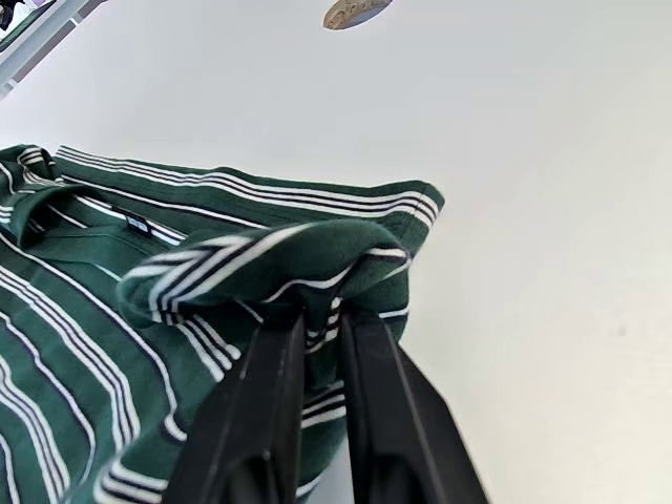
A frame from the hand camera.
Query: Depth to point <239, 291>, please. I need it in inches.
Result: Roughly 3.5 in.
Query: point <267, 59> vs point <285, 204>, which is further away
Result: Point <267, 59>.
Query: Is point <124, 370> out past 3.7 in from the camera?
Result: Yep.
Query: Which is more close to camera, point <151, 305> or point <159, 392>?
Result: Point <151, 305>.
Query: Estimate how far from the lens point <81, 321> is. I need it in inches.
Result: Roughly 7.0 in.
Query: How far is point <151, 305> to point <239, 291>? I need it in inches.
Result: Roughly 1.6 in.
